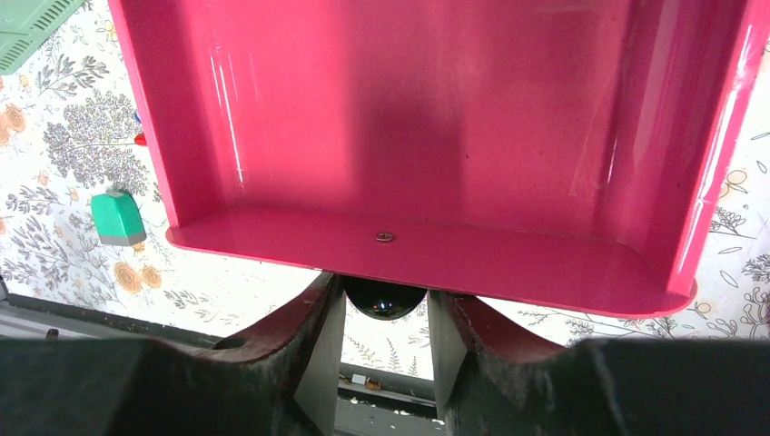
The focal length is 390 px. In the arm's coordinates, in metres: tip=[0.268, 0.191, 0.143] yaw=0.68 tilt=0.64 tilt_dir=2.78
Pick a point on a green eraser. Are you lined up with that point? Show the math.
Green eraser: pixel (113, 206)
Going straight down, the gripper lands at: (386, 270)
Gap right in the picture ≈ -0.329 m
Gap up in the picture ≈ -0.041 m, ignoring height (the point only appears above the landing spot because of the viewpoint)
Picture right, in the arm's axes = (cos(yaw), sin(yaw)) = (cos(0.68), sin(0.68)) = (0.778, 0.629)
Picture up, in the arm's axes = (-sin(yaw), cos(yaw)) = (-0.629, 0.778)
Move = gap right × picture right + gap up × picture up = -0.329 × (0.778, 0.629) + (-0.041) × (-0.629, 0.778) = (-0.230, -0.239) m
Target = tip + move = (0.268, 0.191) + (-0.230, -0.239) = (0.038, -0.048) m
Length of the move = √((-0.230)² + (-0.239)²) = 0.332 m
Lined up (within 0.02 m)? 0.332 ≥ 0.02, so no
